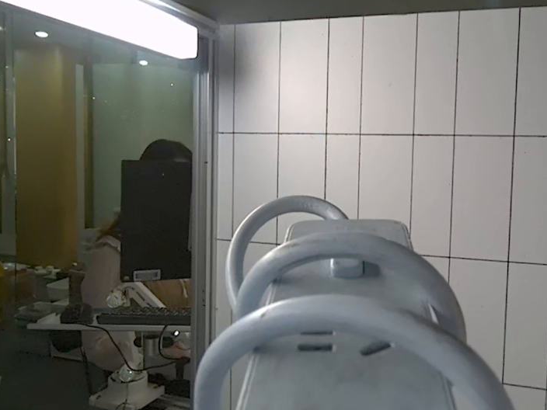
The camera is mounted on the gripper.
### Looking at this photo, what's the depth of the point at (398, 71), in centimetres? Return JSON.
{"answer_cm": 73.9}

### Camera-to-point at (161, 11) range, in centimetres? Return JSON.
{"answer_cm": 68.2}

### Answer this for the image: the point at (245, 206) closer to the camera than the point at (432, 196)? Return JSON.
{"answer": false}

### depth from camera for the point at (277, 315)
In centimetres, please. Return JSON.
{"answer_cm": 11.5}

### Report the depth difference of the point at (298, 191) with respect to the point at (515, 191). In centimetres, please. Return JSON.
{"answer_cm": 13.2}

